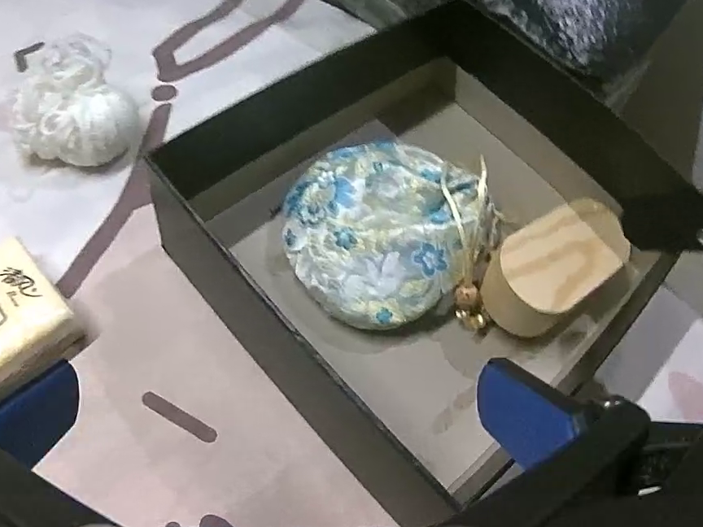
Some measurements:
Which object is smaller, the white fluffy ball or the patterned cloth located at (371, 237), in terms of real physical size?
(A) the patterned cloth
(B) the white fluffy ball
B
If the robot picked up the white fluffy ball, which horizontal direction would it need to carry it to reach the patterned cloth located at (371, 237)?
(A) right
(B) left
A
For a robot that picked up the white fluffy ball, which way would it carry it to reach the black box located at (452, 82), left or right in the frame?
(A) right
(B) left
A
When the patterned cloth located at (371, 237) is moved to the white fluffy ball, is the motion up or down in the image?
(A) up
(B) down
A
